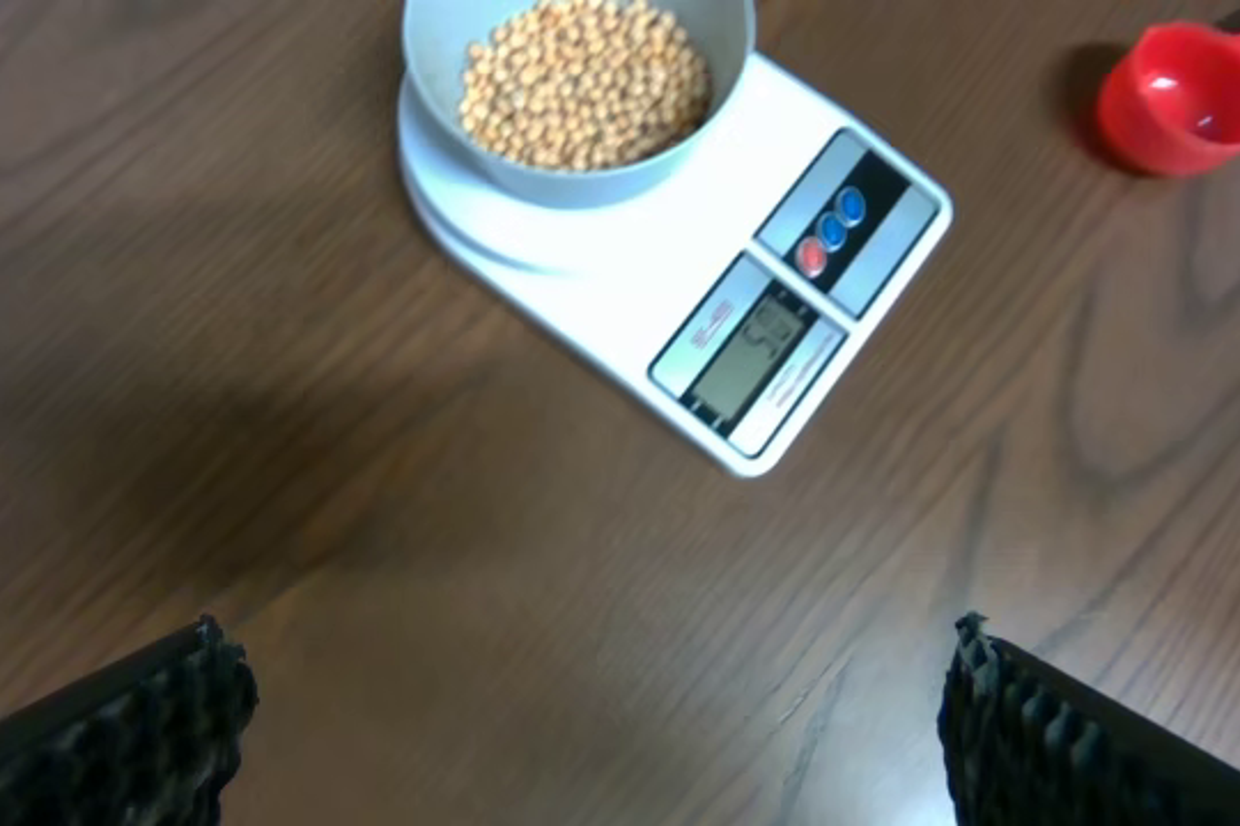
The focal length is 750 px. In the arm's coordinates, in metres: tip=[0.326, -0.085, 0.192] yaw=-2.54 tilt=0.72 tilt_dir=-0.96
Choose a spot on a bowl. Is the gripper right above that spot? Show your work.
Bowl: pixel (593, 191)
Where the gripper would land: (601, 638)
Gap right in the image ≈ -0.004 m
Gap up in the image ≈ 0.151 m
Image right, in the arm's axes = (cos(yaw), sin(yaw)) = (cos(-2.54), sin(-2.54)) = (-0.824, -0.566)
Image up, in the arm's axes = (-sin(yaw), cos(yaw)) = (0.566, -0.824)
Move = gap right * image right + gap up * image up = -0.004 * (-0.824, -0.566) + 0.151 * (0.566, -0.824) = (0.089, -0.122) m
New position = tip + move = (0.326, -0.085) + (0.089, -0.122) = (0.415, -0.207) m
Distance to move = sqrt(0.089^2 + (-0.122)^2) = 0.151 m
Lined up (within 0.02 m)? 0.151 >= 0.02, so no
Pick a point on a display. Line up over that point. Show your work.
Display: pixel (758, 345)
Where the gripper would land: (601, 638)
Gap right in the image ≈ 0.061 m
Gap up in the image ≈ 0.113 m
Image right, in the arm's axes = (cos(yaw), sin(yaw)) = (cos(-2.54), sin(-2.54)) = (-0.824, -0.566)
Image up, in the arm's axes = (-sin(yaw), cos(yaw)) = (0.566, -0.824)
Move = gap right * image right + gap up * image up = 0.061 * (-0.824, -0.566) + 0.113 * (0.566, -0.824) = (0.014, -0.128) m
New position = tip + move = (0.326, -0.085) + (0.014, -0.128) = (0.340, -0.213) m
Distance to move = sqrt(0.014^2 + (-0.128)^2) = 0.129 m
Lined up already (within 0.02 m)? 0.129 >= 0.02, so no
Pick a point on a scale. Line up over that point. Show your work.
Scale: pixel (717, 285)
Where the gripper would land: (601, 638)
Gap right in the image ≈ 0.046 m
Gap up in the image ≈ 0.137 m
Image right, in the arm's axes = (cos(yaw), sin(yaw)) = (cos(-2.54), sin(-2.54)) = (-0.824, -0.566)
Image up, in the arm's axes = (-sin(yaw), cos(yaw)) = (0.566, -0.824)
Move = gap right * image right + gap up * image up = 0.046 * (-0.824, -0.566) + 0.137 * (0.566, -0.824) = (0.040, -0.139) m
New position = tip + move = (0.326, -0.085) + (0.040, -0.139) = (0.366, -0.224) m
Distance to move = sqrt(0.040^2 + (-0.139)^2) = 0.145 m
Lined up already (within 0.02 m)? 0.145 >= 0.02, so no
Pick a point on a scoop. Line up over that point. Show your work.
Scoop: pixel (1186, 104)
Where the gripper would land: (601, 638)
Gap right in the image ≈ 0.264 m
Gap up in the image ≈ 0.236 m
Image right, in the arm's axes = (cos(yaw), sin(yaw)) = (cos(-2.54), sin(-2.54)) = (-0.824, -0.566)
Image up, in the arm's axes = (-sin(yaw), cos(yaw)) = (0.566, -0.824)
Move = gap right * image right + gap up * image up = 0.264 * (-0.824, -0.566) + 0.236 * (0.566, -0.824) = (-0.084, -0.344) m
New position = tip + move = (0.326, -0.085) + (-0.084, -0.344) = (0.242, -0.429) m
Distance to move = sqrt((-0.084)^2 + (-0.344)^2) = 0.354 m
Lined up already (within 0.02 m)? 0.354 >= 0.02, so no
